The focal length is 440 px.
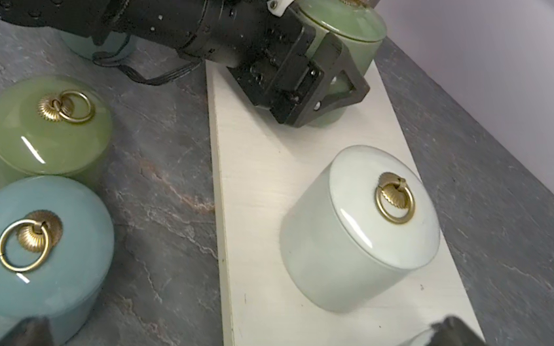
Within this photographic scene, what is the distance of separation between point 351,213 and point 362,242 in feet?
0.051

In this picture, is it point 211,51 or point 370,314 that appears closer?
point 211,51

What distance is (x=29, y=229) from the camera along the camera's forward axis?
0.737 ft

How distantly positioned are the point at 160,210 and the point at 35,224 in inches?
5.58

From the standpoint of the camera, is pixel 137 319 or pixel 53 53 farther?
pixel 53 53

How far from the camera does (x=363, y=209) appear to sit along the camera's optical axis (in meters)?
0.256

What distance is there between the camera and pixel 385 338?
12.94 inches

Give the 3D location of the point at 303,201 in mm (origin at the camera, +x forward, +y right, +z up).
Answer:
(297, 16, -15)

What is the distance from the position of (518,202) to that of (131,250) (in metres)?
0.491

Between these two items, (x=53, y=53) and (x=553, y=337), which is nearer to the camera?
(x=53, y=53)

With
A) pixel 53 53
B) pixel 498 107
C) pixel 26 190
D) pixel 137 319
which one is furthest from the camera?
pixel 498 107

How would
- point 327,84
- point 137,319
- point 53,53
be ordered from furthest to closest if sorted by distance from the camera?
point 53,53
point 137,319
point 327,84

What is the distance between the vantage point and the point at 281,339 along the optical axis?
0.958 ft

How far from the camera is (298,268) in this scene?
305mm

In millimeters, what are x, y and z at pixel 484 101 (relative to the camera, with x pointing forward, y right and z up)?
(638, 287, 98)

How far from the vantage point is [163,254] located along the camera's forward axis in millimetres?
349

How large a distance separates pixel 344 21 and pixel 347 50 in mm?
27

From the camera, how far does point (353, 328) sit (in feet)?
1.051

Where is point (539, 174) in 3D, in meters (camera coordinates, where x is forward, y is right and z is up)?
(0.638, 0.351, 0.005)

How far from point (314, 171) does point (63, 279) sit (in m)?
0.210

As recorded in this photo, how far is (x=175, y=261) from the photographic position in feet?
1.149

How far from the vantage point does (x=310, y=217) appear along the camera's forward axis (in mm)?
281

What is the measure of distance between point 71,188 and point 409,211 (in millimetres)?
195
